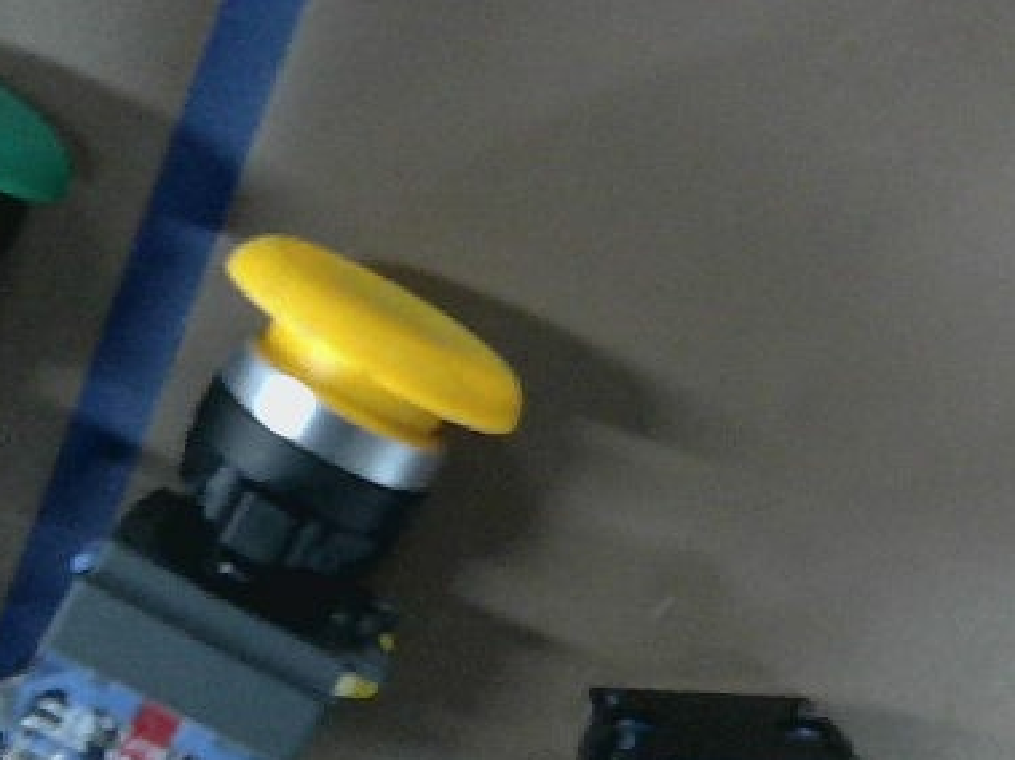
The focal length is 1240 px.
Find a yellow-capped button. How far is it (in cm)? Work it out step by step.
Location: (397, 367)
Endpoints: (228, 267), (507, 430)
Span in the image = √((507 - 228)² + (430 - 267)²) = 323 px
Real span ≈ 3.9 cm
Distance from the camera = focal length · real span / span in the image = 1240 · 3.9 / 323 = 15.0 cm
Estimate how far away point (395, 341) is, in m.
0.14
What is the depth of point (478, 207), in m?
0.16
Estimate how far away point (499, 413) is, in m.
0.15
